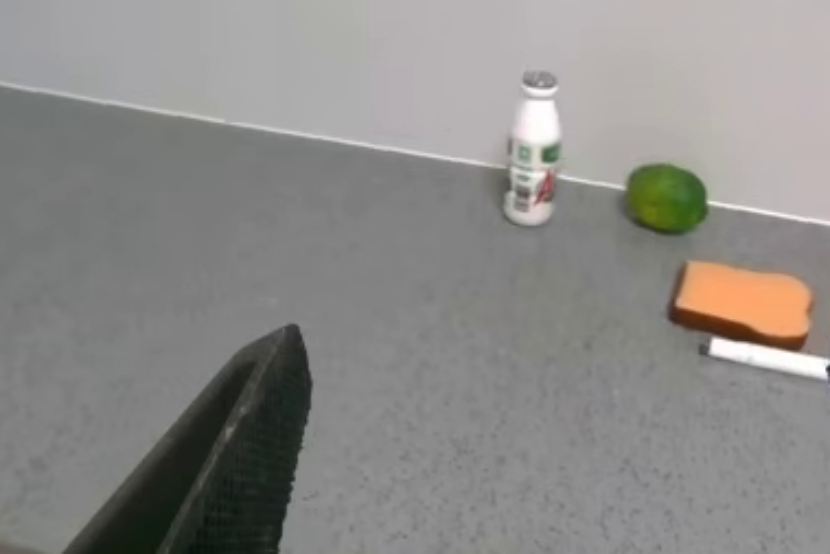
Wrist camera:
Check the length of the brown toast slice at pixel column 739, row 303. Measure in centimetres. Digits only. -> 11.5
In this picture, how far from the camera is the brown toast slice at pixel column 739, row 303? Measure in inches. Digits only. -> 24.3
